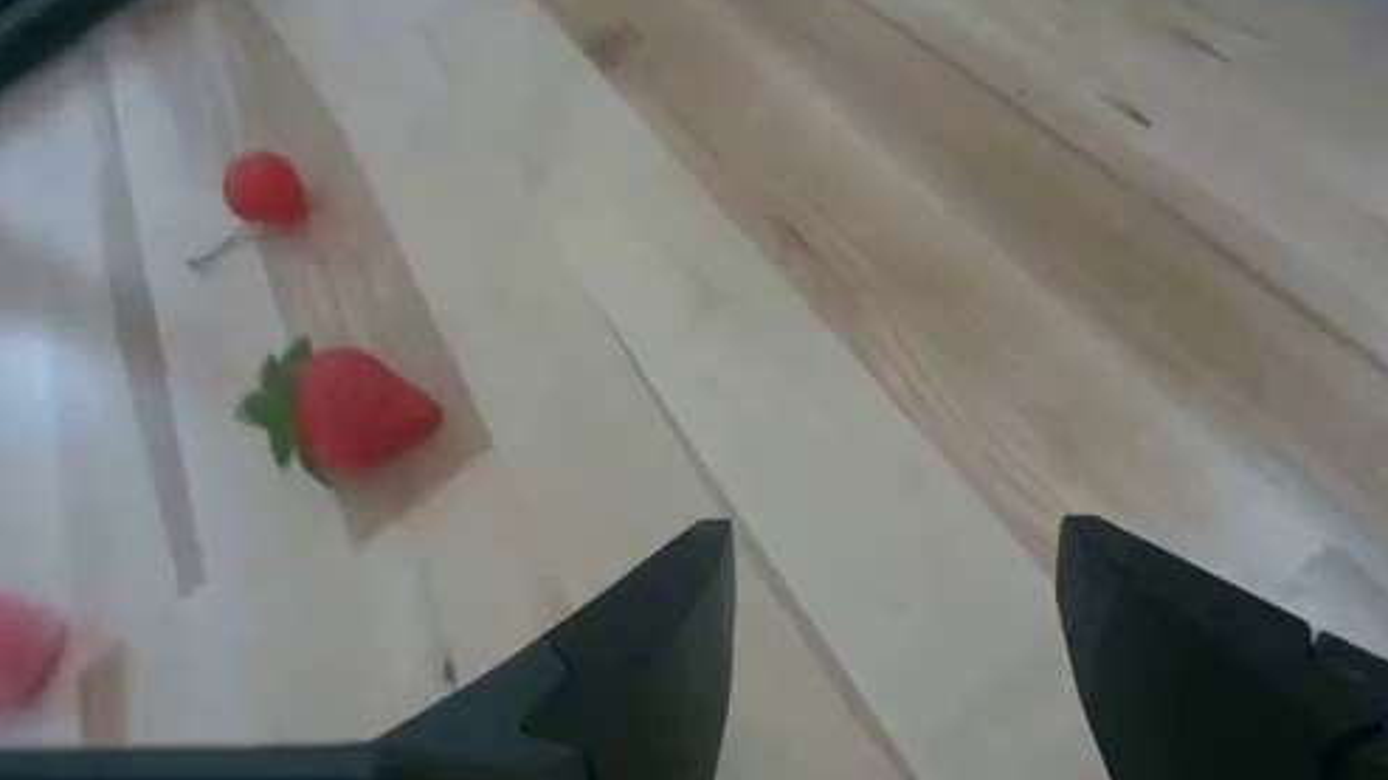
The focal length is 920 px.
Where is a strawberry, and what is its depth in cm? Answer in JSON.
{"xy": [342, 415], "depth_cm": 23.6}
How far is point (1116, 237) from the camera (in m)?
0.214
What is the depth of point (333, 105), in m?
0.356
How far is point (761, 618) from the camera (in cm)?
19.6
